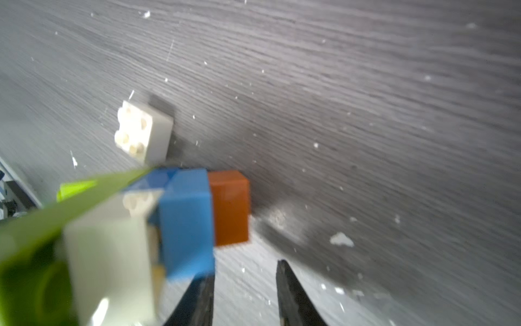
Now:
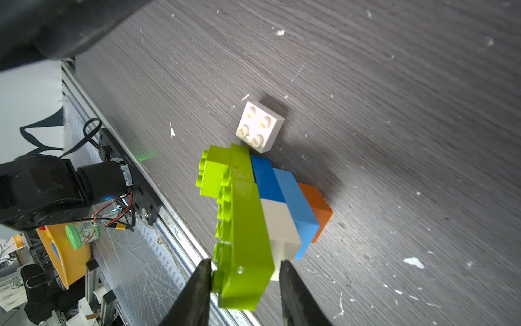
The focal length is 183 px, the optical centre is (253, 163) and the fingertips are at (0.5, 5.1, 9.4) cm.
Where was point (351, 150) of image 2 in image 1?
[239, 118]
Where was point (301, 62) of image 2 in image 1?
[170, 37]
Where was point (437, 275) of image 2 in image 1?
[370, 249]
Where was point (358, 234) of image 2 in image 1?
[274, 222]
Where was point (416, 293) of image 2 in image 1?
[358, 285]
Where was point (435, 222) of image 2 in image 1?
[344, 176]
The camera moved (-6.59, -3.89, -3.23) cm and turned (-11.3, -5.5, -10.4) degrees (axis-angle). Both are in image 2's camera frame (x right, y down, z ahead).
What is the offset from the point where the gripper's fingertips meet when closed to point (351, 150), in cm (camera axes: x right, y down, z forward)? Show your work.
Match in image 1: (239, 118)
Lens distortion: small
With the camera's turn undone = (239, 118) rotated by (11.3, 5.5, 10.4) degrees = (269, 77)
Shift in x = 269 - 351 = -82 px
Pixels from centre = 269 - 253 = 16 px
Depth = (focal length * move right - pixels from centre * move ahead) / shift = (183 * (-6.59) - 16 * (-3.23)) / (-82) = (-1205.97 - (-51.68)) / (-82) = -1154.29 / (-82) = 14.1 cm
Right of the camera = (x - centre x) * depth / focal length = (351 - 253) * 14.1 / 183 = 7.6 cm
Down from the camera = (y - centre y) * depth / focal length = (150 - 163) * 14.1 / 183 = -1.0 cm
From the fingertips = (right, down, depth) - fingertips = (7.6, -1.0, 14.1) - (0.5, 5.1, 9.4) = (7.1, -6.1, 4.7) cm
Would the fingertips close on that exact spot? no
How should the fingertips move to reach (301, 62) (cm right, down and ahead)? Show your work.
Match in image 1: (170, 37)
Lens distortion: small
With the camera's turn undone = (170, 37) rotated by (11.3, 5.5, 10.4) degrees = (208, -34)
Shift in y = -34 - 62 = -96 px
Pixels from centre = -34 - 163 = -197 px
Depth = (focal length * move down - pixels from centre * move ahead) / shift = (183 * (-3.89) - (-197) * (-3.23)) / (-96) = (-711.87 - 636.31) / (-96) = -1348.18 / (-96) = 14.0 cm
Right of the camera: about 3.7 cm
Down from the camera: about -7.2 cm
From the fingertips = (right, down, depth) - fingertips = (3.7, -7.2, 14.0) - (0.5, 5.1, 9.4) = (3.2, -12.3, 4.6) cm
Would the fingertips close on that exact spot? no
